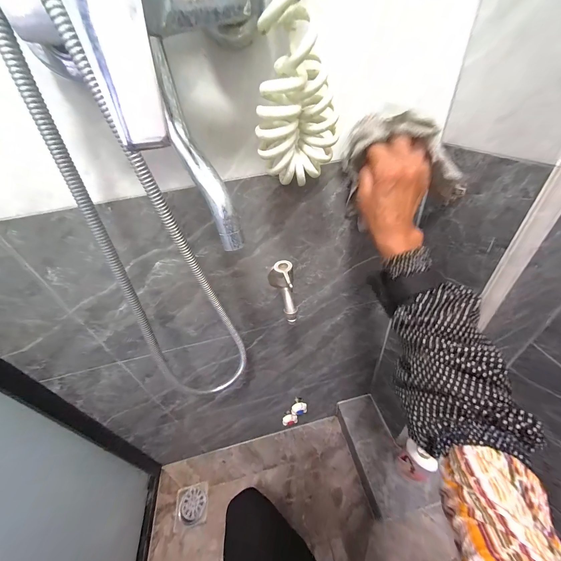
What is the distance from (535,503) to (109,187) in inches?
20.06

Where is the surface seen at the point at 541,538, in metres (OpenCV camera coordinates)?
(0.181, 0.179, 0.164)

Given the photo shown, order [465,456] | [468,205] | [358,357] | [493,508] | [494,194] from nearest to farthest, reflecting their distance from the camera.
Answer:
[493,508]
[465,456]
[494,194]
[468,205]
[358,357]

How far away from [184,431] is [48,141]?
2.463 ft

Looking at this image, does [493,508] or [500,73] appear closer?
[493,508]

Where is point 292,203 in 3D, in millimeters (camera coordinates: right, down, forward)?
(18, -113, 345)

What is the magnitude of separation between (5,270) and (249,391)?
1.712ft

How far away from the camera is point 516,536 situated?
0.163 meters

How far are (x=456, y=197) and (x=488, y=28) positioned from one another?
0.573ft

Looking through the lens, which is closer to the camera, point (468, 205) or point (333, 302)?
point (468, 205)

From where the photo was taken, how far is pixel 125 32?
139 mm

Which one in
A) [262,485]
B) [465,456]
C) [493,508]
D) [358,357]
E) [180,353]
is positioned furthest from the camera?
[262,485]

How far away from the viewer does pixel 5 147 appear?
259 millimetres

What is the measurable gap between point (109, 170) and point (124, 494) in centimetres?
92.2

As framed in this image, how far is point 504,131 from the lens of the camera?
10.16 inches

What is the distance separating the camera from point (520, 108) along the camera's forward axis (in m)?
0.241

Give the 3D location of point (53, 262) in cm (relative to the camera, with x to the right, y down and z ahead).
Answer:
(-31.9, -2.6, 33.2)

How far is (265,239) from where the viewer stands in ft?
1.240

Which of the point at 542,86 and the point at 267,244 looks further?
the point at 267,244

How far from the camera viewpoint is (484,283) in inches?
12.65

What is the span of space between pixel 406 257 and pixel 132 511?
1.019 metres

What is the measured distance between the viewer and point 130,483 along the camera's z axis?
0.729 m

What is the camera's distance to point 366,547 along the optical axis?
24.42 inches
